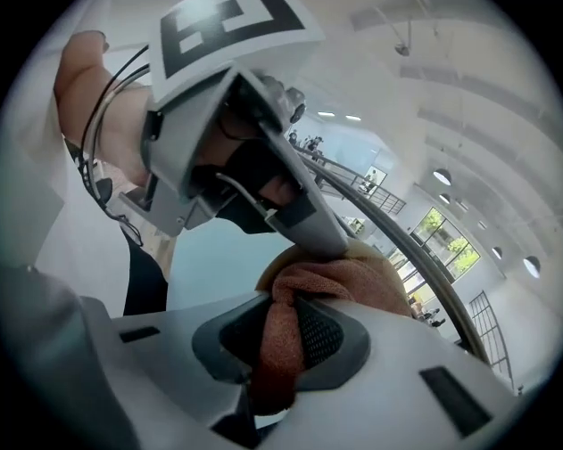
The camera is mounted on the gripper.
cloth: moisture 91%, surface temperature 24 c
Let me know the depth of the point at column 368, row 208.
27.1 inches

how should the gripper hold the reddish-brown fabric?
pinch it firmly, since it's soft

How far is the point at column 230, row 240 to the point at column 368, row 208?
28.9 inches

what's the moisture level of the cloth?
the cloth's moisture level is 91%.

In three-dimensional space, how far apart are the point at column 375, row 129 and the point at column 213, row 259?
159.9 inches

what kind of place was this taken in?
it's a bright indoor space with white walls, hanging lamps and big windows.

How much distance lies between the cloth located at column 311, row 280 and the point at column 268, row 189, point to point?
2.4 inches

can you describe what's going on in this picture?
a gripper is holding a reddish-brown cloth near a rounded tan object, while a person's arm holds another grey device with a black and white marker on it, inside a bright white room.

